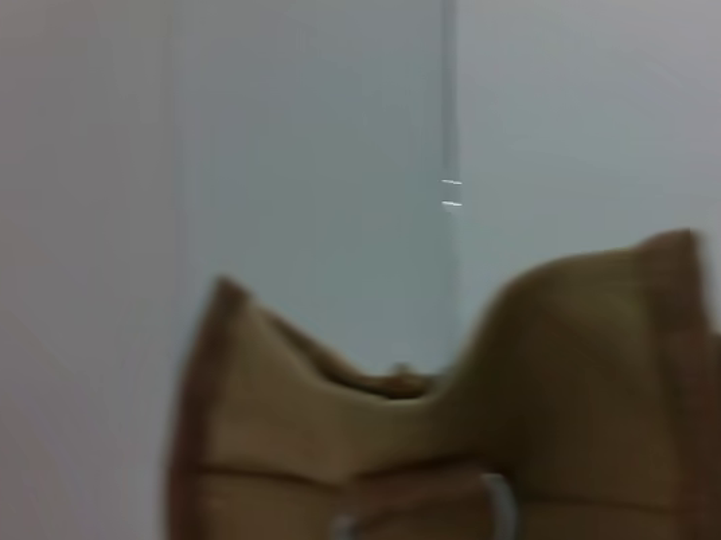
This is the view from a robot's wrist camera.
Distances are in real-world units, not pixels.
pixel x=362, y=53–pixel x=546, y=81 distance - 20cm
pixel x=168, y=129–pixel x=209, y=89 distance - 6cm
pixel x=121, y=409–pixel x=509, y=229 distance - 49cm
